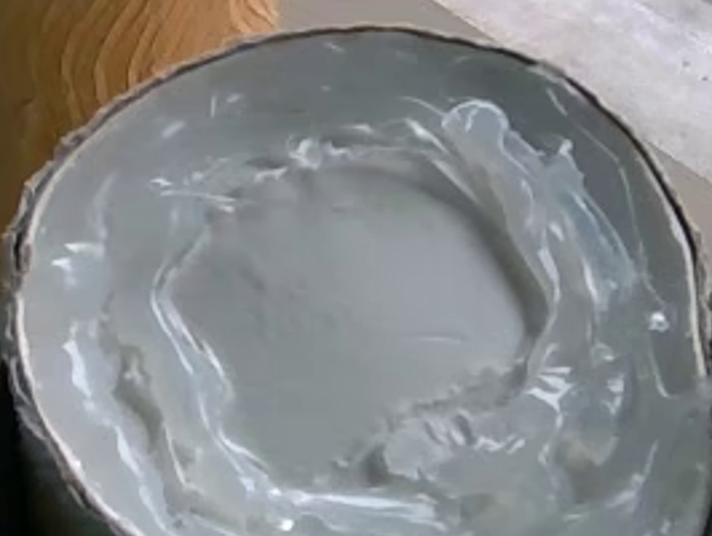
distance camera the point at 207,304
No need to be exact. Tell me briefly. I'd estimate 8 centimeters.
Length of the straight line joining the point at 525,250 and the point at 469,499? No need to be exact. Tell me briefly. I get 2 centimeters.
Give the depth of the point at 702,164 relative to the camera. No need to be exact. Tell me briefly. The camera is 22 centimeters from the point at 702,164.
